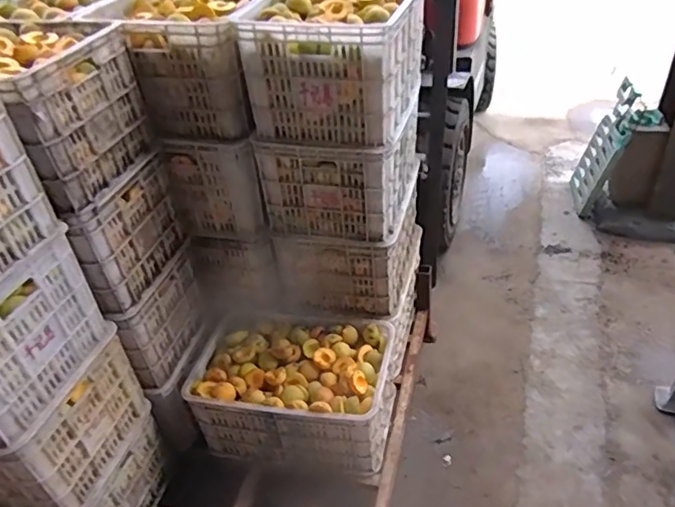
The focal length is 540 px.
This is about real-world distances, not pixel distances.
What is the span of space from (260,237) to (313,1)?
596mm

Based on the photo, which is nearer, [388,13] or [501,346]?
[388,13]

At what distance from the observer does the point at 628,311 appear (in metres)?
1.970

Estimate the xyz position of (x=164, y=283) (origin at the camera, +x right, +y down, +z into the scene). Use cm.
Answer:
(-42.6, 8.2, 139.0)

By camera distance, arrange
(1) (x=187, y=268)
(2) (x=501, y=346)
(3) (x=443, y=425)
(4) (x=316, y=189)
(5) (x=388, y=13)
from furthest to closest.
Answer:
(2) (x=501, y=346) > (3) (x=443, y=425) > (1) (x=187, y=268) > (4) (x=316, y=189) > (5) (x=388, y=13)

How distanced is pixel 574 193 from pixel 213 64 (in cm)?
194.8

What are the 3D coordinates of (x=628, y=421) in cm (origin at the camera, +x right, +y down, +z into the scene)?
(92.9, 53.5, 158.1)

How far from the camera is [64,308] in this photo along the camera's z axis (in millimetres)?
1105

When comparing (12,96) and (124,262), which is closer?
(12,96)

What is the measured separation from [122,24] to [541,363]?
154.9 cm

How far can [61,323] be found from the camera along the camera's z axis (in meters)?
1.099

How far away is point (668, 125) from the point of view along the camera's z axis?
2.238 metres

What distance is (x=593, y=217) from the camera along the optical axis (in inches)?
95.33

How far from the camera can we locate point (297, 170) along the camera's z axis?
134.0 centimetres

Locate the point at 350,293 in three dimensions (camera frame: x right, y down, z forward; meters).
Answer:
(0.043, 0.118, 1.507)

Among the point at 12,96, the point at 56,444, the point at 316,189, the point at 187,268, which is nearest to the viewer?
the point at 12,96

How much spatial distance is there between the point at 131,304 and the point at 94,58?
515 mm

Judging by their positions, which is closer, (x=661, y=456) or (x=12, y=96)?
(x=12, y=96)

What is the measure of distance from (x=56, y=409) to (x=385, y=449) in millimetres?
813

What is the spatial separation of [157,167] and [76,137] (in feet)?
0.840

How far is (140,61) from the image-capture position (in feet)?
4.182

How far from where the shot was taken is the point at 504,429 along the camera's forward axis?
1604 mm

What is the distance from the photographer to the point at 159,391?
1435mm
